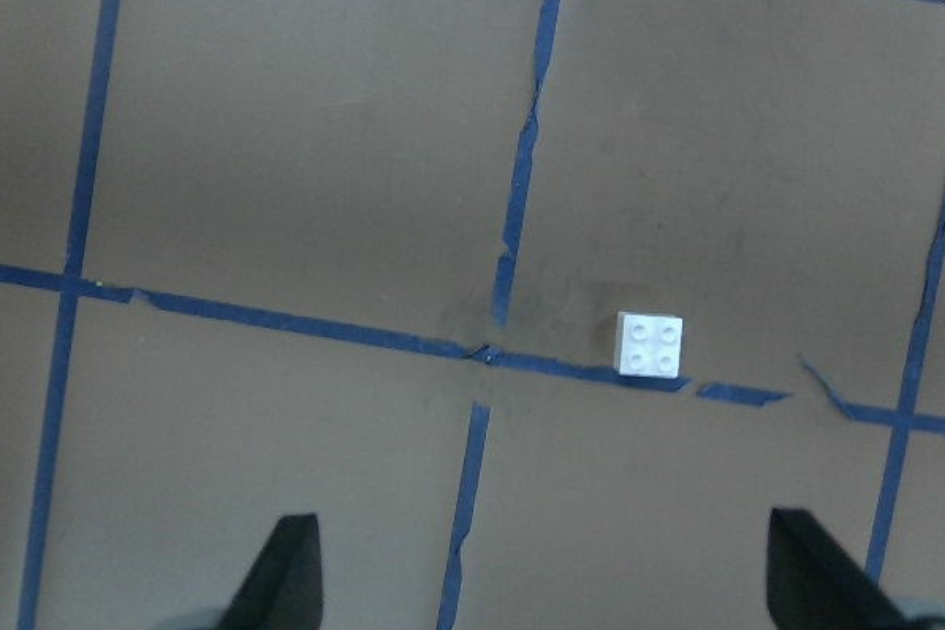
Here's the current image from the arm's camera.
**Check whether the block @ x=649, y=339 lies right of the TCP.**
yes

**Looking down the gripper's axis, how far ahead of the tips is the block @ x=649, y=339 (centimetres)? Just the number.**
23.7

